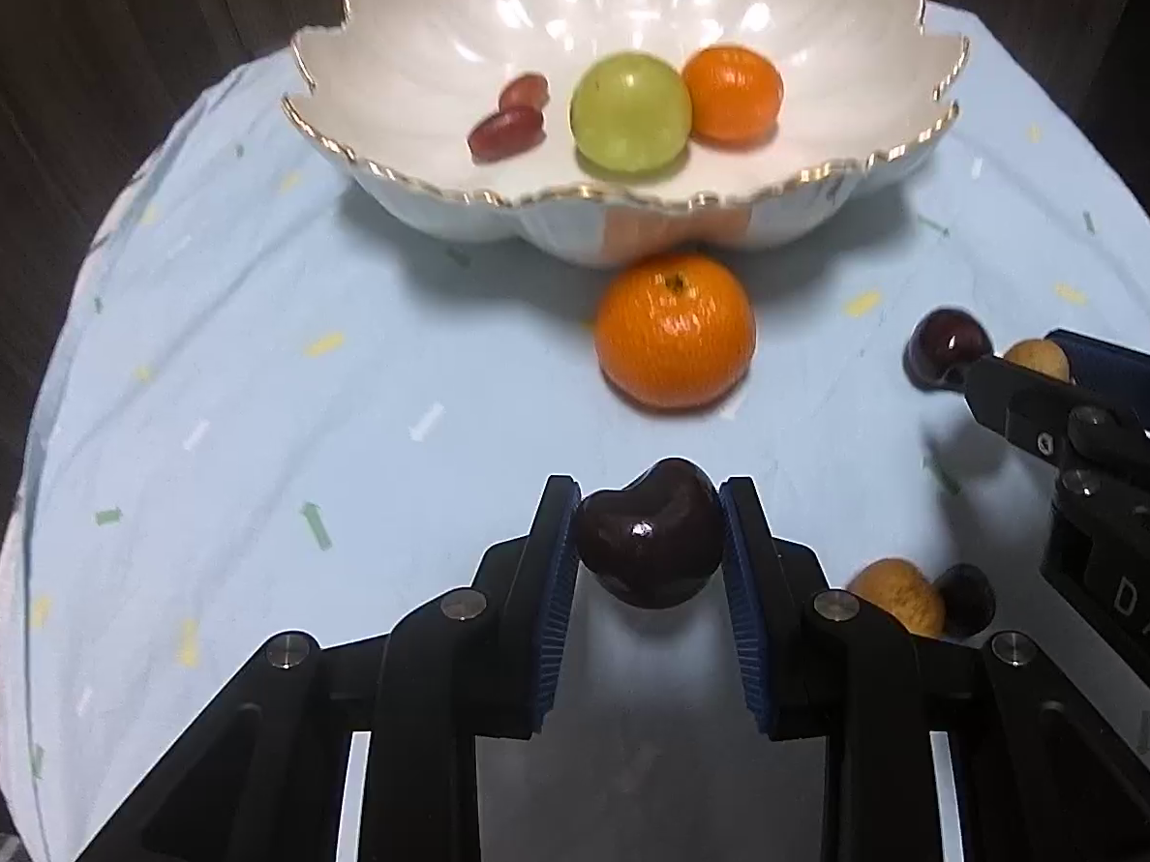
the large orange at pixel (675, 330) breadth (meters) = 0.047
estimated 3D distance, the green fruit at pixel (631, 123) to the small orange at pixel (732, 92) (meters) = 0.047
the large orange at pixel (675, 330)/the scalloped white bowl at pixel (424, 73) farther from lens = scalloped white bowl
